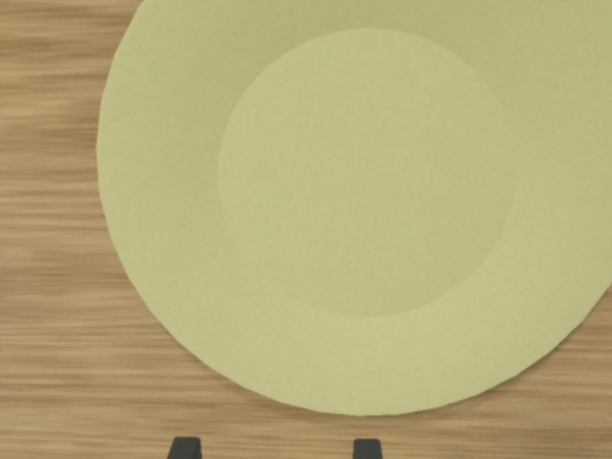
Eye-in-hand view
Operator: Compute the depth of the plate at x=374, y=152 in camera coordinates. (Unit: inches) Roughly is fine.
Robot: 9 inches.
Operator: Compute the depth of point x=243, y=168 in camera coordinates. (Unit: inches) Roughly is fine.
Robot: 10 inches.
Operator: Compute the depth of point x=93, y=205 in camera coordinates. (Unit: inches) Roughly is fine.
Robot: 10 inches.
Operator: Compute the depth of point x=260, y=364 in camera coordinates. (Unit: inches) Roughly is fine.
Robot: 11 inches.
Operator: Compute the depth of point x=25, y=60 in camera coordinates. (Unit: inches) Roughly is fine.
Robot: 9 inches.
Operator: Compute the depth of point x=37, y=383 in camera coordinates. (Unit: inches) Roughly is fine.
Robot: 12 inches.
